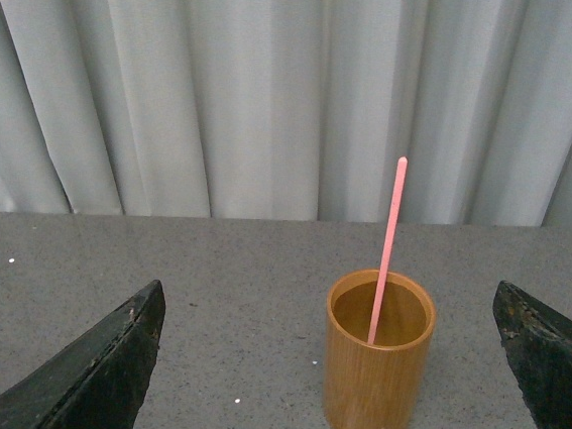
> Which direction, left or right, aligns the end effector with the cup?
A) right B) left
A
> Depth to the cup, please.
A) 11.3 inches B) 6.7 inches C) 19.2 inches
A
> From the end effector's own viewpoint, up or down to point at the cup?
A) up B) down
B
